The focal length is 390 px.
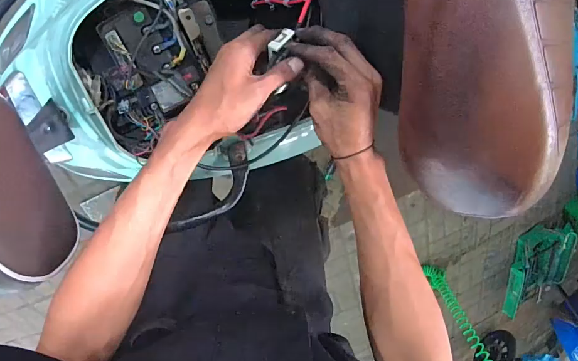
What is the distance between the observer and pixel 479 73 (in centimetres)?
29.0

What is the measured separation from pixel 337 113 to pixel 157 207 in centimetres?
19.6

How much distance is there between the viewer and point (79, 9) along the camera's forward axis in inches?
15.05

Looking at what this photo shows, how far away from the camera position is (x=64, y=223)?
0.39 meters

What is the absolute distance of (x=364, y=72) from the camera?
0.37 m

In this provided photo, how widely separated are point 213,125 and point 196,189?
1.019ft

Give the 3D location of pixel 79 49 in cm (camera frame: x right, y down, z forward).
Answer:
(-27.1, -17.8, 43.9)

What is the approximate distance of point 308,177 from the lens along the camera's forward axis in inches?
33.83

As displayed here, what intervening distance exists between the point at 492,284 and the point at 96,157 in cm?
250.1

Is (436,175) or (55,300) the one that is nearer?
(55,300)

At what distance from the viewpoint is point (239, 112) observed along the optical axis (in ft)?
1.17

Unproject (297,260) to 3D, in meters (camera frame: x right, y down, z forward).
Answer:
(0.015, 0.117, 0.560)

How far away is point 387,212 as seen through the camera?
39.1 cm

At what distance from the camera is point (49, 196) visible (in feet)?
1.21

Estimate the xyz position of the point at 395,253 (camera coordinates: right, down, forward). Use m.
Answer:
(0.110, 0.073, 0.381)

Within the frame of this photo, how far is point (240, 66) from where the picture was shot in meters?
0.36

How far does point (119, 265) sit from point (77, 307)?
0.182ft

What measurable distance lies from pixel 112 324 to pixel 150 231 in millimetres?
96

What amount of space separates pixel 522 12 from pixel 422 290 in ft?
0.90
